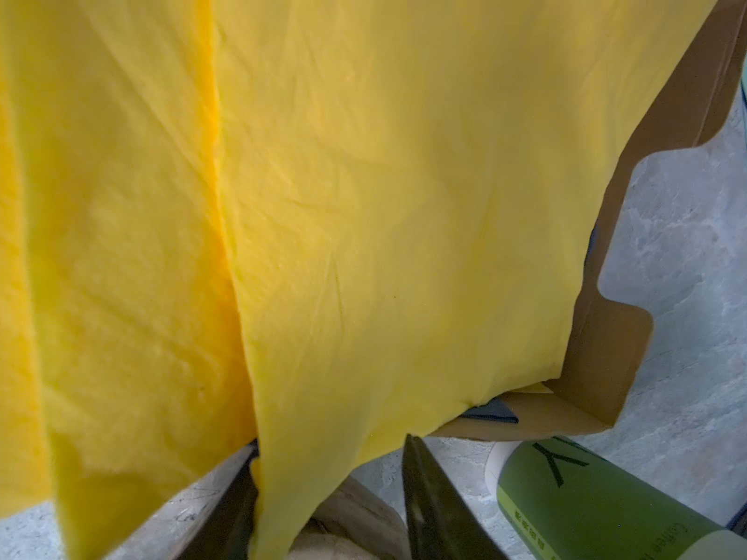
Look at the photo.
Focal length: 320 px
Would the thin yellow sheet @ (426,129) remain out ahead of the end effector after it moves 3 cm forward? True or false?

true

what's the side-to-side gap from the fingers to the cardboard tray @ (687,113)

right 17.8 cm

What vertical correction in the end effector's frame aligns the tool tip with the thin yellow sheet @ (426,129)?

up 8.1 cm

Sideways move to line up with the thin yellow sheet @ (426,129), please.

right 3.1 cm

